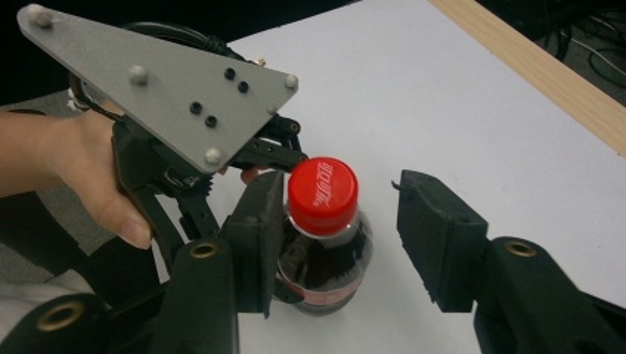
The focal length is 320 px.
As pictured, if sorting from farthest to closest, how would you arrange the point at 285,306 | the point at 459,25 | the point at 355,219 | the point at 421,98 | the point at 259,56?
the point at 459,25 > the point at 259,56 > the point at 421,98 > the point at 285,306 > the point at 355,219

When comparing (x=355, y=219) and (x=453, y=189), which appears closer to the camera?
(x=355, y=219)

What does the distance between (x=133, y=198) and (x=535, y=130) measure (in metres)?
0.41

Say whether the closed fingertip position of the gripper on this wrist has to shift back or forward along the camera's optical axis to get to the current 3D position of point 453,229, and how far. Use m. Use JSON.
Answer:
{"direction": "back", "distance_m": 0.041}

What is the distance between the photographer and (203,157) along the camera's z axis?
0.12m

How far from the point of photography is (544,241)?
303 mm

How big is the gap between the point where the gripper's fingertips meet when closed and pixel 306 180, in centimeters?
3.2

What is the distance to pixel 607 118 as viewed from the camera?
15.75 inches

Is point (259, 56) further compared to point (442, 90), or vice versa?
point (259, 56)

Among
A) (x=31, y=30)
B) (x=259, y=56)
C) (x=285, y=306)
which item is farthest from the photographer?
(x=259, y=56)

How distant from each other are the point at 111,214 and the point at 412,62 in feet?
1.34

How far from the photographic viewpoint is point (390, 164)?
14.00 inches

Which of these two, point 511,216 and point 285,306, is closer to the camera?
point 285,306

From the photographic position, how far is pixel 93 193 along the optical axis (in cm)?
15.8

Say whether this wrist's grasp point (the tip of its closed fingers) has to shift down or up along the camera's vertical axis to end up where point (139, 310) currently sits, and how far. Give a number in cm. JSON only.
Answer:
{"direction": "down", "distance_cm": 2.0}

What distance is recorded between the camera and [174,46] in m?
0.12

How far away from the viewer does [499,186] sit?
336 millimetres

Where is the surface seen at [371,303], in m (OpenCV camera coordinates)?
(0.052, 0.111, 0.281)

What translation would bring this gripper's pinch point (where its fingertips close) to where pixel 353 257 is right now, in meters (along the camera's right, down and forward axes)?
(0.013, 0.036, 0.056)

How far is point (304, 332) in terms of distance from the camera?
10.65 inches

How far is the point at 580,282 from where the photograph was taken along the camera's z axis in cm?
28.2

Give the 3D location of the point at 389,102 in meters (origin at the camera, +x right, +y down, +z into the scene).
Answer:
(0.096, -0.093, 0.404)

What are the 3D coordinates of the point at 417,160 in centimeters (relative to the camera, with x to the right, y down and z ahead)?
(11.6, -1.8, 35.7)

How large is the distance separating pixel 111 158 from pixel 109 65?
76 millimetres

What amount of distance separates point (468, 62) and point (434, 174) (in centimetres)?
19.6

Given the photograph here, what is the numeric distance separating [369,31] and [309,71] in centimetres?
12.3

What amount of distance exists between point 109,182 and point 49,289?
0.899 ft
